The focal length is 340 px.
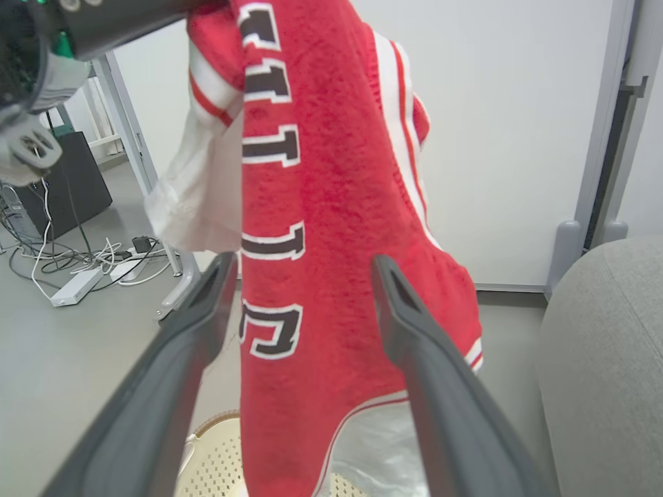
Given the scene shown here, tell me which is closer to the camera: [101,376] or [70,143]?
[101,376]

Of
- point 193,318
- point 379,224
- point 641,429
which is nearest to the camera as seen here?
point 193,318

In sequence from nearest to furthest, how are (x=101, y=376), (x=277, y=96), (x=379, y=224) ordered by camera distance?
(x=277, y=96)
(x=379, y=224)
(x=101, y=376)

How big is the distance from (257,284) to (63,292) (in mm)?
1363

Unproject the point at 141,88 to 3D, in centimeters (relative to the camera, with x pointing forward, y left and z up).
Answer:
(75.2, 44.7, 37.8)

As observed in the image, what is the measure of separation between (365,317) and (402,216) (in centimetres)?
4.3

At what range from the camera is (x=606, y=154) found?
0.630m

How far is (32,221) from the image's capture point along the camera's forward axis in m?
1.511

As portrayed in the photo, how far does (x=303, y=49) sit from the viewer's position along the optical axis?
0.103m

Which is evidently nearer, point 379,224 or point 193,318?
point 193,318

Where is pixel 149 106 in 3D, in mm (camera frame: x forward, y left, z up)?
(772, 439, 343)

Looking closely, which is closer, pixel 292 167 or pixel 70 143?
pixel 292 167

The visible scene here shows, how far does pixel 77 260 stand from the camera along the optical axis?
1.378m

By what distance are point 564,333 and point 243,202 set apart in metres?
0.481

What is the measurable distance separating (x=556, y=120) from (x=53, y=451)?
116.2cm

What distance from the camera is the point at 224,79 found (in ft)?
0.322

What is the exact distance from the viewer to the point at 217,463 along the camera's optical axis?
50.0cm

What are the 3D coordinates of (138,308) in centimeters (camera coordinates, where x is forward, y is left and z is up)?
(102.3, 61.4, -19.0)

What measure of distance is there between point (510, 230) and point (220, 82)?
760mm

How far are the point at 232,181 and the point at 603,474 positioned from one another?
0.407 metres

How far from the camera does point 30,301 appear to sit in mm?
1133

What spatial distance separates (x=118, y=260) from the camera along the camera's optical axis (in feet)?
4.198

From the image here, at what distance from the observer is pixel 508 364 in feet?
2.320
